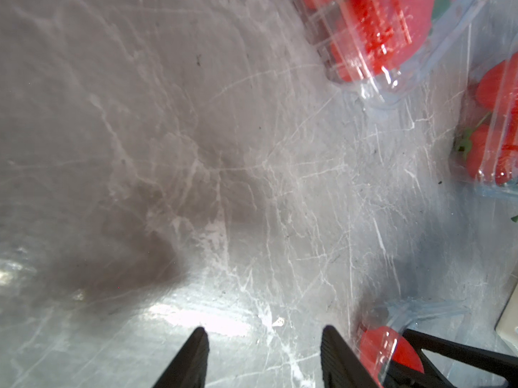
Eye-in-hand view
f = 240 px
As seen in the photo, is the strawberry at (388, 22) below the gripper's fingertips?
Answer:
No
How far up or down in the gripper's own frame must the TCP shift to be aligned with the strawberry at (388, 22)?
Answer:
Up: 4.1 inches
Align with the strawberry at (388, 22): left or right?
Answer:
Right
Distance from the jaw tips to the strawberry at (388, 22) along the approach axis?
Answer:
1.9 inches
